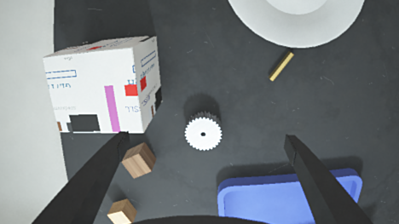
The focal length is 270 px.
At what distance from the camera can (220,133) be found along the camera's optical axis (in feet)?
0.98

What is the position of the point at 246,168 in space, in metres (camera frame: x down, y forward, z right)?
(0.072, 0.334, 0.060)

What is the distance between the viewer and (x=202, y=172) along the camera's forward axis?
0.34m

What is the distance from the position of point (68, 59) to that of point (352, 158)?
1.155 feet

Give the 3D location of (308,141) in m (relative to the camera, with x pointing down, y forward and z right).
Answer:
(0.036, 0.312, 0.135)

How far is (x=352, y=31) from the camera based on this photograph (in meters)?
0.26

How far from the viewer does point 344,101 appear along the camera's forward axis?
288mm

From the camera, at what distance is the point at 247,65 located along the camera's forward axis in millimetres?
284

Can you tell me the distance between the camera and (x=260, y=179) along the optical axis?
0.33 m

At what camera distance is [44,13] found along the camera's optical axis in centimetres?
91.6

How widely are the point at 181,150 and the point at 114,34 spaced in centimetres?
16.0

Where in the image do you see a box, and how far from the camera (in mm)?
(105,85), 220 mm

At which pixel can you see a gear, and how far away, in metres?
(204,130), 0.298 metres

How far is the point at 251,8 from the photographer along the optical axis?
0.25 metres

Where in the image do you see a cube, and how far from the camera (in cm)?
(139, 160), 31.0 cm

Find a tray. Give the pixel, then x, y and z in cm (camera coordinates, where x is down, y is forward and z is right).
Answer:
[278,201], at (12.5, 34.8, 10.9)
